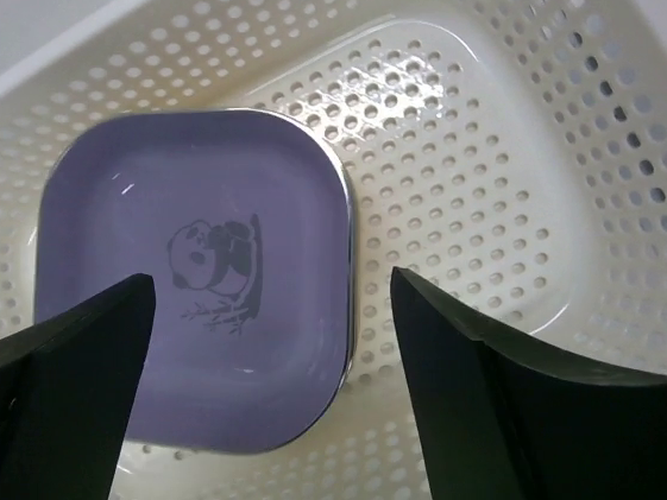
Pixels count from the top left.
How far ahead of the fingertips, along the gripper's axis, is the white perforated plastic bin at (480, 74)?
~5.1 inches.
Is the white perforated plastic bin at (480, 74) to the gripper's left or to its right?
Right.
